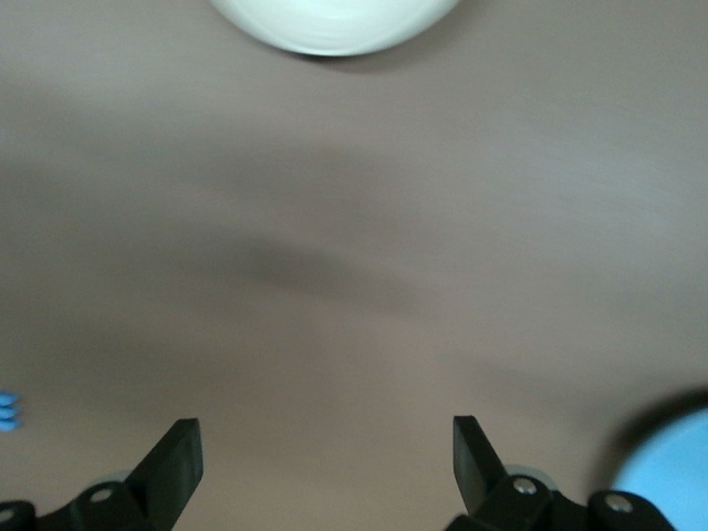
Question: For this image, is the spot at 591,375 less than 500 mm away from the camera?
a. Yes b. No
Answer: a.

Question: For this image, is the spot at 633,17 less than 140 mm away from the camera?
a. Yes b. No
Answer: b.

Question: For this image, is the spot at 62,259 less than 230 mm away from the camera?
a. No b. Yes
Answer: a.

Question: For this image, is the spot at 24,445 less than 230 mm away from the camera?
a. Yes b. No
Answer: b.

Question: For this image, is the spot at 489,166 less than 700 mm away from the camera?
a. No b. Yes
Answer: b.

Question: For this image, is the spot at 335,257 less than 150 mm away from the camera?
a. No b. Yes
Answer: a.

